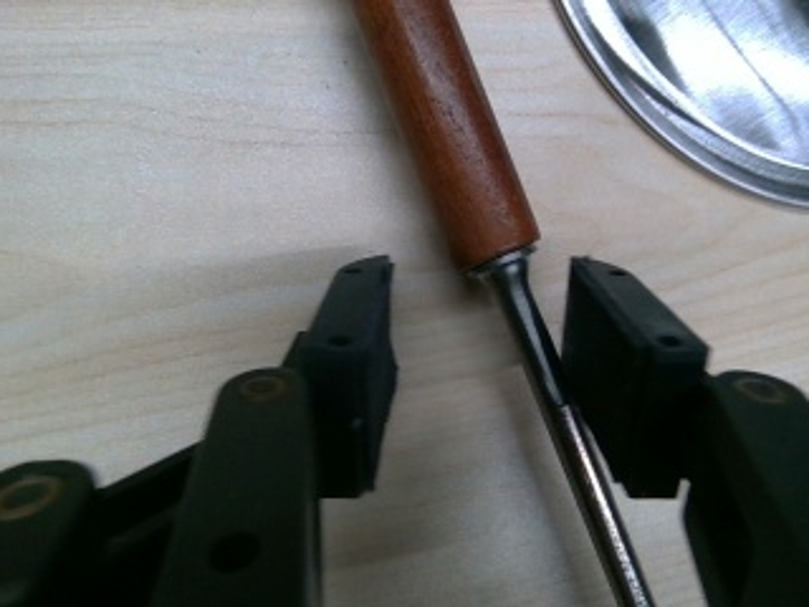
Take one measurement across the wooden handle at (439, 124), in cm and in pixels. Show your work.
Physical size ≈ 1.5 cm
Opposite edges: (406, 137), (489, 105)
Size in pixels = √((489 - 406)² + (137 - 105)²) = 89 px
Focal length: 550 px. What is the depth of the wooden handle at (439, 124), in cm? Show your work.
Depth = focal length × physical size / size in pixels = 550 × 1.5 / 89 = 9.3 cm
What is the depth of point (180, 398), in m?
0.105
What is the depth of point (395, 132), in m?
0.114
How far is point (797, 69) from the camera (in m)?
0.129
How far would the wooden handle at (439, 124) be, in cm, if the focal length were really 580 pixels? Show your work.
Depth = focal length × physical size / size in pixels = 580 × 1.5 / 89 = 9.8 cm
